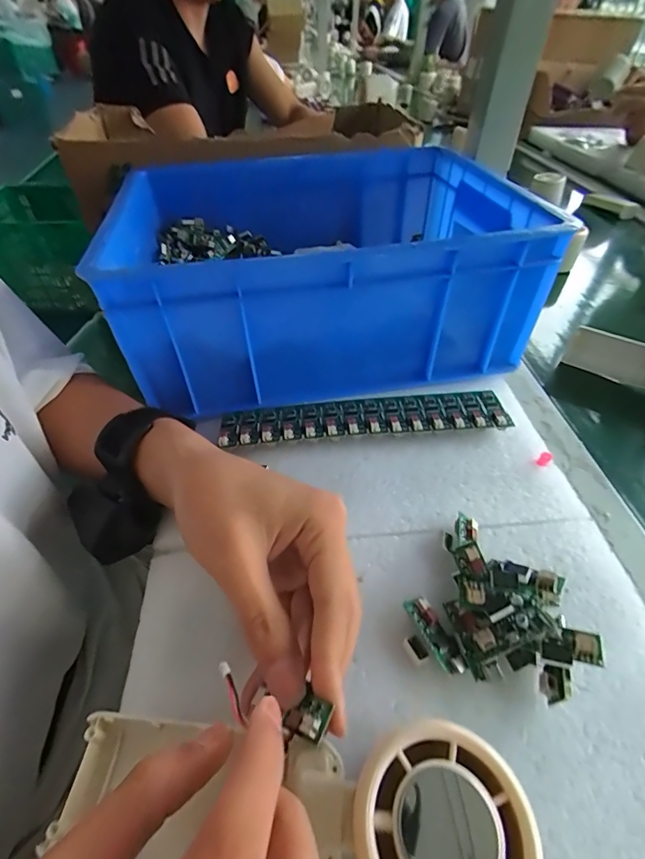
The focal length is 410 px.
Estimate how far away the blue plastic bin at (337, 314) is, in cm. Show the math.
Edges: (78, 271), (577, 228)
Real span ≈ 47.4 cm
Apparent span = √((577 - 78)² + (271 - 228)²) = 501 px
Distance = focal length × real span / apparent span = 410 × 47.4 / 501 = 38.8 cm
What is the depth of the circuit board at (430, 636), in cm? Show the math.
Edges: (405, 601), (460, 674)
Real span ≈ 4.6 cm
Apparent span = √((460 - 405)² + (674 - 601)²) = 91 px
Distance = focal length × real span / apparent span = 410 × 4.6 / 91 = 20.7 cm
